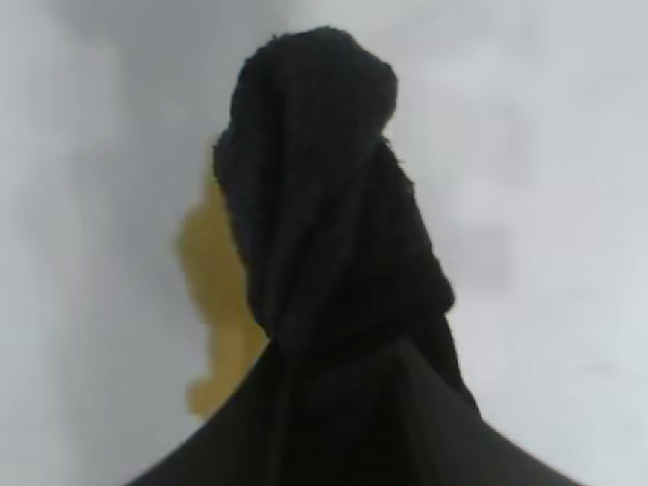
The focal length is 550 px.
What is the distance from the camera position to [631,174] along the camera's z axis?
0.18 m

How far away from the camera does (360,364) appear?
0.10m

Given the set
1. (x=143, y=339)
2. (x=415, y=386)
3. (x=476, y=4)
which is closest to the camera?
(x=415, y=386)

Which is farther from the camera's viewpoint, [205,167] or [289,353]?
[205,167]

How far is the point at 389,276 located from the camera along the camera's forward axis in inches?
4.18

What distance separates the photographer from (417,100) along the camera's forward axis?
190 mm

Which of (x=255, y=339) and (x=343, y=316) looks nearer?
(x=343, y=316)

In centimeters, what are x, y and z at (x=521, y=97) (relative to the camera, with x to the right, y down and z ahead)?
(6.5, -4.8, 18.2)

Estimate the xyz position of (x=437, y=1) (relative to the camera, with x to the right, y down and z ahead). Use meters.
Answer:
(0.038, -0.081, 0.184)

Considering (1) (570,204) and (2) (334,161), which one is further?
(1) (570,204)

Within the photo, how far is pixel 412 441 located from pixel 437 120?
0.13m

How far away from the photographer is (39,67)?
222 mm

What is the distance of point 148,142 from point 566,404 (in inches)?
7.05

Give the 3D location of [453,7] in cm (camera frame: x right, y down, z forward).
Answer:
(4.3, -7.8, 18.3)

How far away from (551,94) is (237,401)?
14.6 cm

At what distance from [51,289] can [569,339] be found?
20.2cm

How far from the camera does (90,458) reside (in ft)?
0.78

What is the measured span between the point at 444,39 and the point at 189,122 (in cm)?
9.8

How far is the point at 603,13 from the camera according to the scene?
0.17m

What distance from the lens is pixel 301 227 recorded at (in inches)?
3.98

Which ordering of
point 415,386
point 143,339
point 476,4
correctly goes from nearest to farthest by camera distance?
point 415,386
point 476,4
point 143,339

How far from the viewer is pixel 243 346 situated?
0.22m

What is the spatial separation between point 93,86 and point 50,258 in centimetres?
7.3
